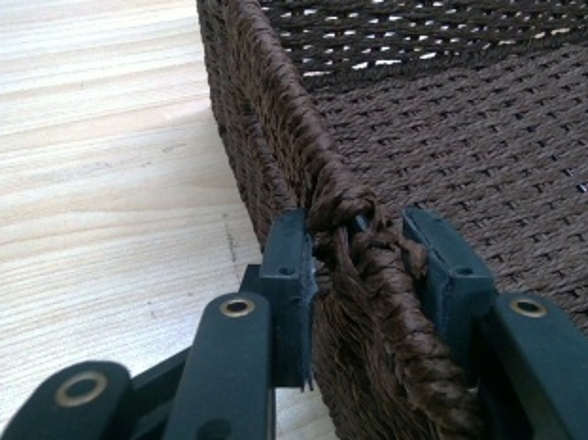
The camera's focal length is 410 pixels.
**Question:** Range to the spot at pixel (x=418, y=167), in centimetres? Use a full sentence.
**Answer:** Seen from the camera, the spot at pixel (x=418, y=167) lies at a depth of 22.2 centimetres.

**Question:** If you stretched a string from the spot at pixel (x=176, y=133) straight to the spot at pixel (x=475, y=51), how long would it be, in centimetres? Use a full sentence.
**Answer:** The real-world distance between the spot at pixel (x=176, y=133) and the spot at pixel (x=475, y=51) is approximately 20.6 centimetres.

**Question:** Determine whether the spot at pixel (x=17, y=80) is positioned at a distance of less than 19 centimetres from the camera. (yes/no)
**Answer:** No.

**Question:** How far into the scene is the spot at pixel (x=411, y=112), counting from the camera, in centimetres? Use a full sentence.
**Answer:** The spot at pixel (x=411, y=112) lies at roughly 24.4 centimetres from the camera.

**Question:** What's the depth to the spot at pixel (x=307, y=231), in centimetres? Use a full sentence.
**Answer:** The camera sees the spot at pixel (x=307, y=231) at a depth of 9.3 centimetres.

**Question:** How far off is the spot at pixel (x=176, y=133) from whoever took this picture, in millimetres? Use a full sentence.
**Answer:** Measured from the camera, the spot at pixel (x=176, y=133) is 252 millimetres away.

